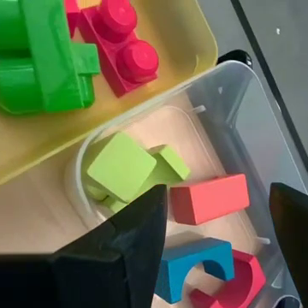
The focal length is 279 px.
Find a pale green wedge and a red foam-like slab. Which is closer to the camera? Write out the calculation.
Pale green wedge: pixel (120, 167), depth ≈ 14.7 cm
Red foam-like slab: pixel (209, 198), depth ≈ 21.3 cm
Compare the depths: 14.7 < 21.3
Closer: pale green wedge
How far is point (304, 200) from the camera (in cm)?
8.9
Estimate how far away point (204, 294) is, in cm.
22.8
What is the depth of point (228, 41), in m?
1.512
